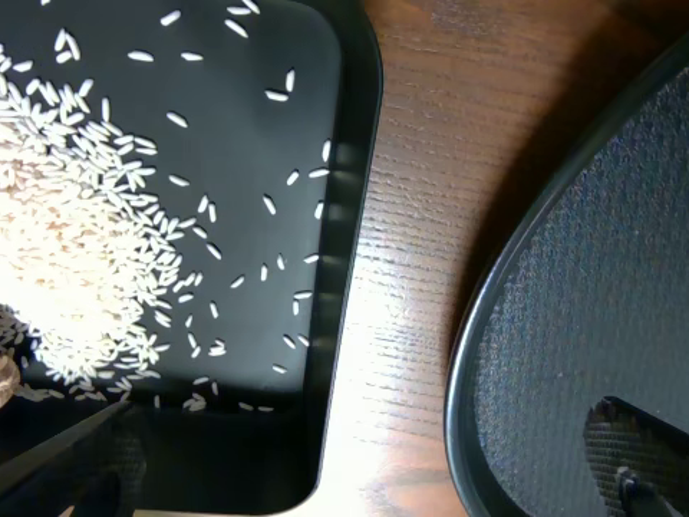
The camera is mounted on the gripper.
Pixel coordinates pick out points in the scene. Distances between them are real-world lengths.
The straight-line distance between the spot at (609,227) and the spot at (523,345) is 5.8 centimeters.
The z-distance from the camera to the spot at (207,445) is 19.9 centimeters.
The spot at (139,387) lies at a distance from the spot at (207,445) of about 3.8 centimeters.
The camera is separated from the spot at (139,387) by 20.2 centimeters.
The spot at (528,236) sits 15.0 centimeters from the camera.
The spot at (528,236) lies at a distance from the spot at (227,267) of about 10.6 centimeters.
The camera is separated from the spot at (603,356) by 19.2 centimeters.
